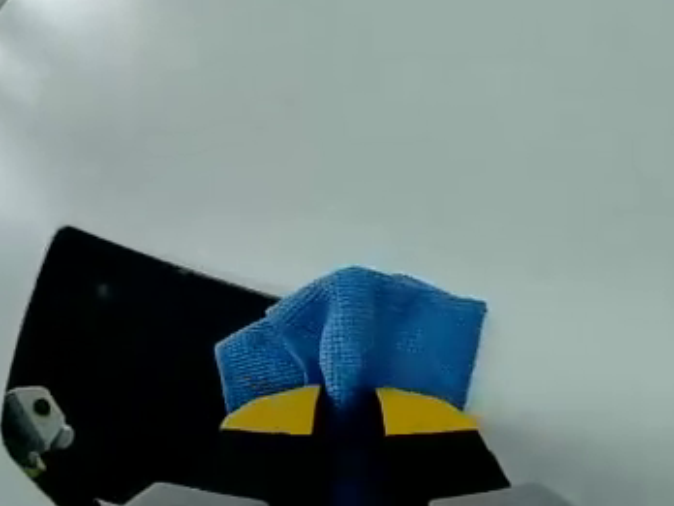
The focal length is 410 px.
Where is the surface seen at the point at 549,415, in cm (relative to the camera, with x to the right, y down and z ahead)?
(8.0, 6.4, 13.1)

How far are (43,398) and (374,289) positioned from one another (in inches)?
7.99

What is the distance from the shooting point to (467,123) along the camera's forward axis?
175mm

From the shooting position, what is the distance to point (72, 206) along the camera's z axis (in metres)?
0.221

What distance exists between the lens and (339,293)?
118 mm

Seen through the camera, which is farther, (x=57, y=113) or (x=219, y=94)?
(x=57, y=113)

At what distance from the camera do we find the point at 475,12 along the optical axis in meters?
0.195

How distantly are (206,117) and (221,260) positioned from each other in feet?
0.295

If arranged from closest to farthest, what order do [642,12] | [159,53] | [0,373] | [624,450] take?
[624,450] < [642,12] < [0,373] < [159,53]

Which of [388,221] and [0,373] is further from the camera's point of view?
[0,373]

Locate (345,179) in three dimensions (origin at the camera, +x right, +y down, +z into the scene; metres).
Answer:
(0.004, -0.033, 0.180)

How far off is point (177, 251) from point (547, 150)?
18.1cm

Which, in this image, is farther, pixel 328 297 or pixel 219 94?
pixel 219 94

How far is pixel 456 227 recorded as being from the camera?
0.531 feet

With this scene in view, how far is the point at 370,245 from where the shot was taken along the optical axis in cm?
16.8

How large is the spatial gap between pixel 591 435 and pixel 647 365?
0.119 ft

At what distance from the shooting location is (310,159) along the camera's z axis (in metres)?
0.188

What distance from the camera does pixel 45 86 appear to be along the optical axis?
289mm

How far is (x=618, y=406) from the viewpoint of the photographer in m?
0.124

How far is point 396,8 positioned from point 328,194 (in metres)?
0.129

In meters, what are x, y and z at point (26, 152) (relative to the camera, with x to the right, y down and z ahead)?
(-0.262, -0.077, 0.261)

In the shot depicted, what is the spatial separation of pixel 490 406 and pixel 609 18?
22.5 centimetres

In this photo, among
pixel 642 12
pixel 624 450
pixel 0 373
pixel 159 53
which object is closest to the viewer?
pixel 624 450
